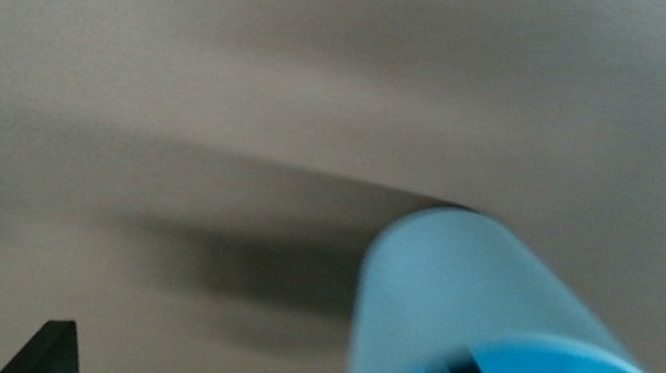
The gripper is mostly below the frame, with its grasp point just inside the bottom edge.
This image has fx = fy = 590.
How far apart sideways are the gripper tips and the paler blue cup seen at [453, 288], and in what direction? Right 52 millimetres
